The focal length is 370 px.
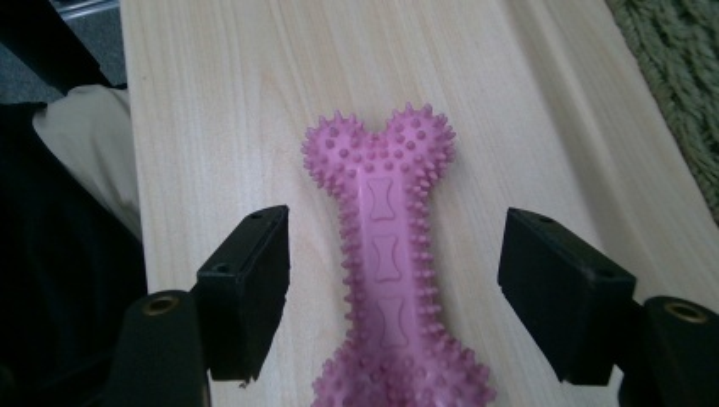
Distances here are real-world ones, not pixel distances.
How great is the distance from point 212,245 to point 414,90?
0.114 m

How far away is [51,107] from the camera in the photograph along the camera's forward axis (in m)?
0.278

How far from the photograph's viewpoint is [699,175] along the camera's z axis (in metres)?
0.143

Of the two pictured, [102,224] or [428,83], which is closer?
[428,83]

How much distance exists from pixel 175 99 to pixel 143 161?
0.035 metres

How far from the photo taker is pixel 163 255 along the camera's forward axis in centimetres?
16.0

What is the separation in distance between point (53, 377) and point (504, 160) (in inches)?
10.75

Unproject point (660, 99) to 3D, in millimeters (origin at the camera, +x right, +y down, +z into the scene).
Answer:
(126, -43, 153)

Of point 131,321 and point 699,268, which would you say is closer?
point 131,321

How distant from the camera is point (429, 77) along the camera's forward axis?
0.560 feet

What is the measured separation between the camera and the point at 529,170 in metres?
0.155

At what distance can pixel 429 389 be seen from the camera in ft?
0.364

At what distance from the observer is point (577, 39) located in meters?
0.168

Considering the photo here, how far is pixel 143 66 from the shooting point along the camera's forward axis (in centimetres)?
18.7

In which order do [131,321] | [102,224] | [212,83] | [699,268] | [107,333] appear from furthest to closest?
[102,224] > [107,333] > [212,83] > [699,268] > [131,321]

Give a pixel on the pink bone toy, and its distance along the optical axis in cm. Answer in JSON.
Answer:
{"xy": [390, 255], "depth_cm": 12.3}

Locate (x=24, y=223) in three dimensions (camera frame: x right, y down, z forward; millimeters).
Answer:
(-212, 13, 233)

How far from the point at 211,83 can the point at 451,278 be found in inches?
5.72
